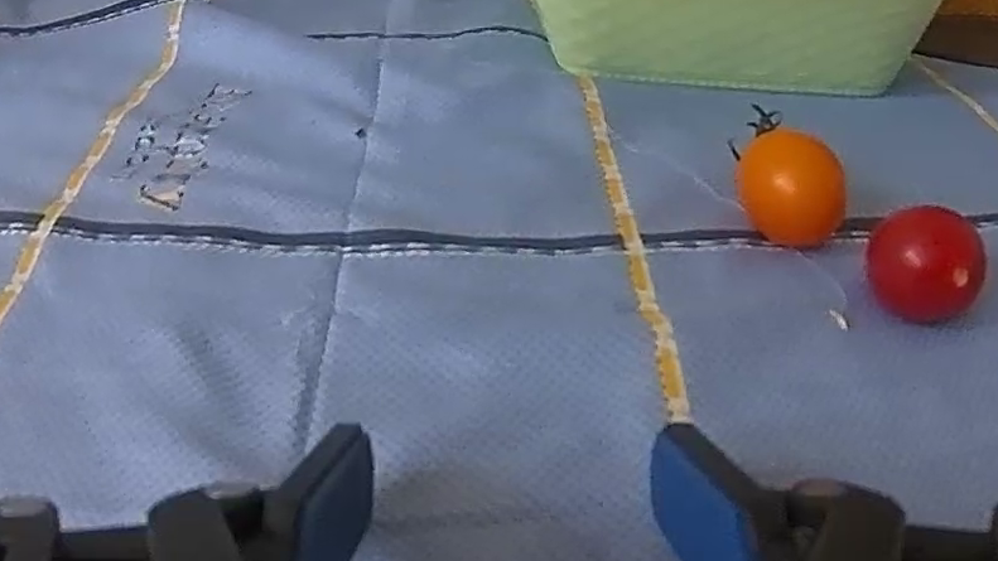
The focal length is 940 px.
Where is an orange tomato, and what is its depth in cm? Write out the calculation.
Position in the image: (791, 185)
Edge pixels: (734, 157), (845, 220)
Size in the image = sqrt((845 - 734)^2 + (220 - 157)^2) = 128 px
Actual size ≈ 3.3 cm
Depth = focal length * actual size / size in the image = 940 * 3.3 / 128 = 24.2 cm
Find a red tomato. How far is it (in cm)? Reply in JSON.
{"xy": [927, 264], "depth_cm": 19.9}
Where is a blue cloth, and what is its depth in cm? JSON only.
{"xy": [125, 319], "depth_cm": 19.8}
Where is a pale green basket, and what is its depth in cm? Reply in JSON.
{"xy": [729, 23], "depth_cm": 30.8}
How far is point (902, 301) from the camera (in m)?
0.204
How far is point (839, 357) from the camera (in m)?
0.200
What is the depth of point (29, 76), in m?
0.308
